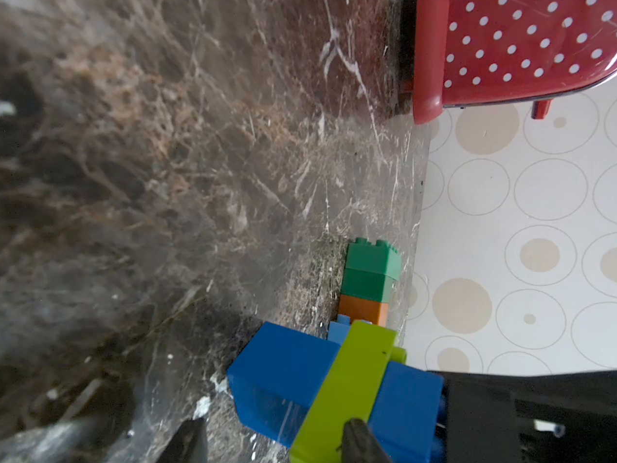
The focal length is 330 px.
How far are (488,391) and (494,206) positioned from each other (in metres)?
0.652

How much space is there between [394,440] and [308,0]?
17.8 cm

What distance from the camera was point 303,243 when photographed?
18.7 centimetres

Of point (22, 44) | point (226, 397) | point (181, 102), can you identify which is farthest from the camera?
point (226, 397)

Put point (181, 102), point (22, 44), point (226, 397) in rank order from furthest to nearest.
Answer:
point (226, 397) > point (181, 102) > point (22, 44)

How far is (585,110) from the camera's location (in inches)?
25.54

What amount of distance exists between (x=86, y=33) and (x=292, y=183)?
0.108m

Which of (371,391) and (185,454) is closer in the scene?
(185,454)

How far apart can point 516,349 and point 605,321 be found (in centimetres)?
14.0

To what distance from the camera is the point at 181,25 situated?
0.309ft

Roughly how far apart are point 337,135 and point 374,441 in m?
0.173

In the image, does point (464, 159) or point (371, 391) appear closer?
point (371, 391)

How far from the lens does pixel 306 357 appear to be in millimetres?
133

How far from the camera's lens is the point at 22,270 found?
6.1 cm

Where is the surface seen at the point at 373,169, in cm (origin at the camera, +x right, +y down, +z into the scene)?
(5.7, -5.2, 31.1)

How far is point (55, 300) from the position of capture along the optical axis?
67mm

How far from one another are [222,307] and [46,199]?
72 millimetres

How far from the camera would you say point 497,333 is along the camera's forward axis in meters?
0.677

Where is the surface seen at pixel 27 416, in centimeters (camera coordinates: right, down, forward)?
(-6.1, 3.8, 6.3)

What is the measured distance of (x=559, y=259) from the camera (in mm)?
649

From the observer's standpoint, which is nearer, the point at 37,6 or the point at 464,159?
the point at 37,6

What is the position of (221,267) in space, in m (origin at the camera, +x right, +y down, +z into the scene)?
(-0.034, 0.013, 0.121)

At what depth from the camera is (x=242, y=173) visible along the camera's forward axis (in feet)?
0.419
